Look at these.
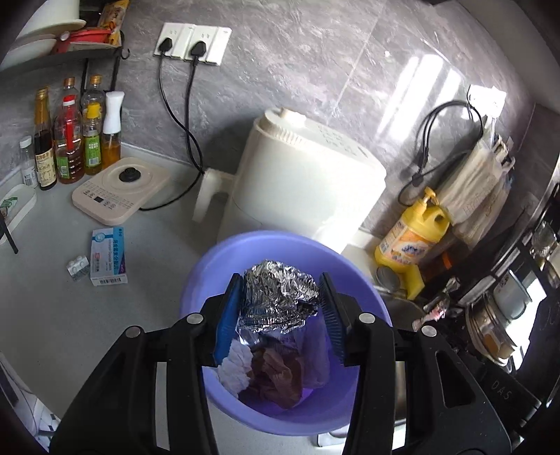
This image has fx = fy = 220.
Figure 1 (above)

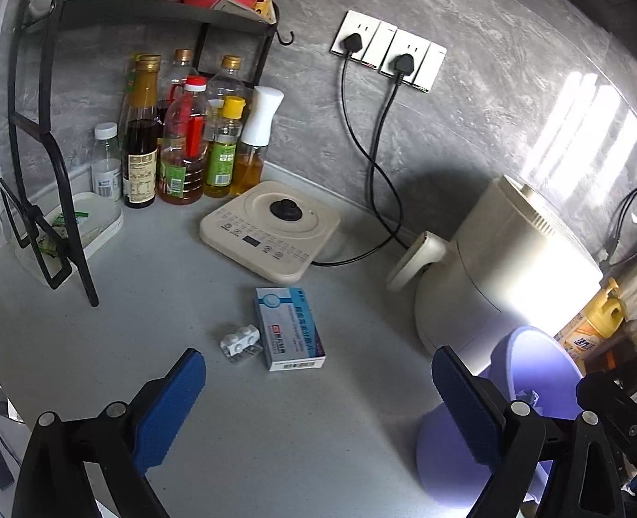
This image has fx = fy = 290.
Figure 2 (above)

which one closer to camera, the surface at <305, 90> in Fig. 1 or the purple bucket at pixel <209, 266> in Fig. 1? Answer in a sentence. The purple bucket at pixel <209, 266> in Fig. 1 is closest.
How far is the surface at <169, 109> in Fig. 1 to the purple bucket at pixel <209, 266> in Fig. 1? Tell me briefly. Around 42.3 cm.
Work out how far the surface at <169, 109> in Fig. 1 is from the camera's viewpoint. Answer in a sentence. That's 39.5 cm.
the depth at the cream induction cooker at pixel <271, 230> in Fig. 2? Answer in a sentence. I'd say 43.9 cm.
